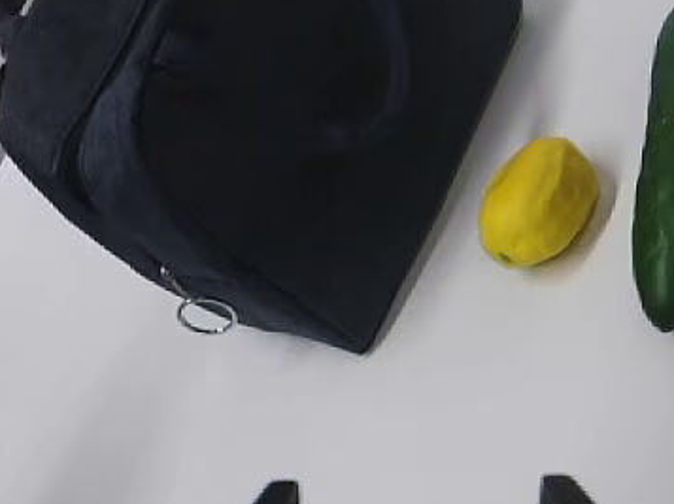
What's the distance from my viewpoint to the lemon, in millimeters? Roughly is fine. 421mm
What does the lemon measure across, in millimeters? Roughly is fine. 62mm
